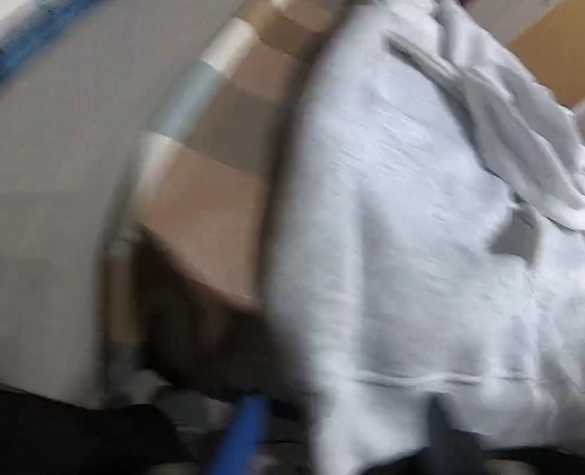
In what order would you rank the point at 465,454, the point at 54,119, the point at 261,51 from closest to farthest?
the point at 465,454 → the point at 54,119 → the point at 261,51

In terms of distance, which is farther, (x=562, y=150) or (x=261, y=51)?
(x=562, y=150)

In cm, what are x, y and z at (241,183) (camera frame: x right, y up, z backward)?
(-2.6, 2.8, -18.2)

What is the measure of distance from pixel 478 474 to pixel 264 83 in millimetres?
233

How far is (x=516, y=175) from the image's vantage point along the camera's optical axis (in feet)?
0.971

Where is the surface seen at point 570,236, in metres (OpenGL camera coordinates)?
(0.307, 0.017, -0.324)

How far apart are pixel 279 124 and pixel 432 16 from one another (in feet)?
1.170

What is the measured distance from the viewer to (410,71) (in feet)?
1.015

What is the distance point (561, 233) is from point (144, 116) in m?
0.388

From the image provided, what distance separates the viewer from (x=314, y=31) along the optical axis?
0.290 metres

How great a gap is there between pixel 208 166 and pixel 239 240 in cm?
4.3

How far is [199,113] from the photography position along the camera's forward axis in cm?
18.9

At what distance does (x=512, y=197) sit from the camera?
0.291 metres

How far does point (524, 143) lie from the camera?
0.944ft

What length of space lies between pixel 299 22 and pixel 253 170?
18.2 cm

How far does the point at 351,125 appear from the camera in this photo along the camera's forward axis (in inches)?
8.16

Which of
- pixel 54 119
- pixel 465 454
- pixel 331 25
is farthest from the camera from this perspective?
pixel 331 25

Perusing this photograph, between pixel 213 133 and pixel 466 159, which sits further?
pixel 466 159

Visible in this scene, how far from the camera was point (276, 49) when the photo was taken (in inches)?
9.76

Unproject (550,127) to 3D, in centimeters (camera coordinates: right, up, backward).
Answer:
(29.1, 14.8, -33.9)

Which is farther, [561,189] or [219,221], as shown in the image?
[561,189]

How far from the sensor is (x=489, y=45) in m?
0.438

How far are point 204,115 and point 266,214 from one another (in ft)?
0.223
